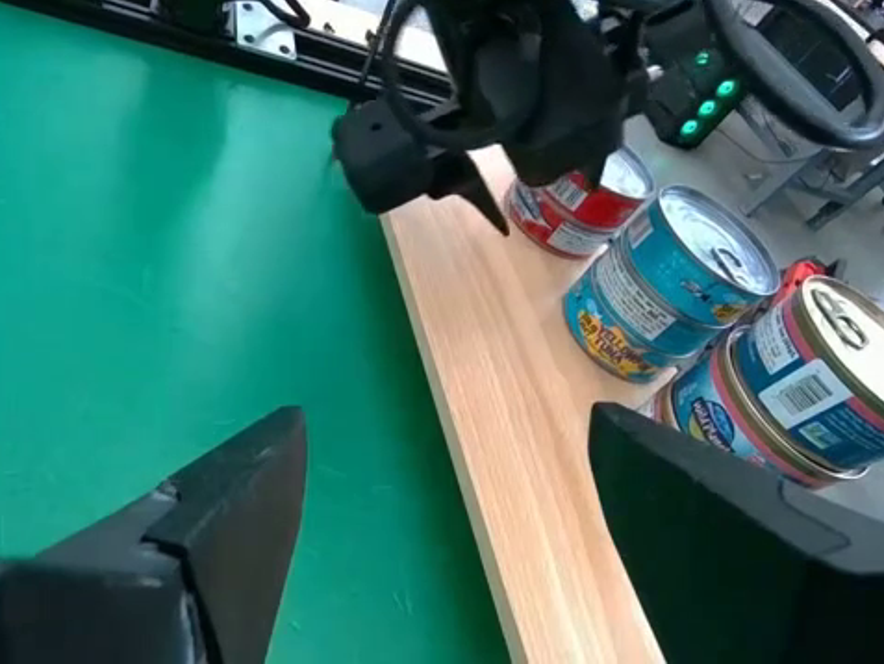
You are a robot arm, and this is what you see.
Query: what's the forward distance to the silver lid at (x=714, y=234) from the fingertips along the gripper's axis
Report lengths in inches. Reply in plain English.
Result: Moving straight along its axis, the tool tip reaches the level of the silver lid at (x=714, y=234) after 9.9 inches.
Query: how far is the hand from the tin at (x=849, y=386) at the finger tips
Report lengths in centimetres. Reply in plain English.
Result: The distance from the fingertips to the tin at (x=849, y=386) is 22.7 centimetres.
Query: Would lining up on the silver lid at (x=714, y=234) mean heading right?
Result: yes
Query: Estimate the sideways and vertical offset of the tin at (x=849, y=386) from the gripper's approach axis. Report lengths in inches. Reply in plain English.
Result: In the gripper frame, pointing the fingers straight at the tin at (x=849, y=386) calls for a shift of 7.1 inches right and 2.1 inches down.
